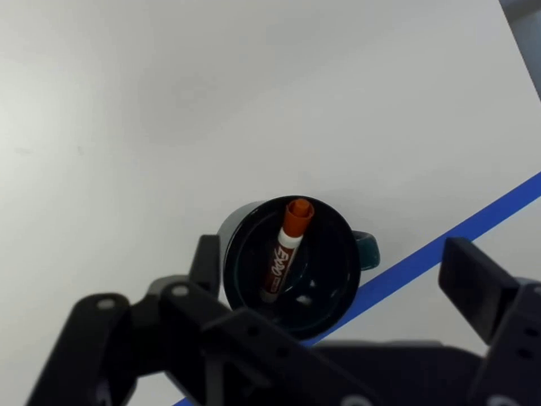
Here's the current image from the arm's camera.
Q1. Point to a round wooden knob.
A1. not in the image

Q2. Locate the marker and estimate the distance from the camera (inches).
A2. column 284, row 252, 12 inches

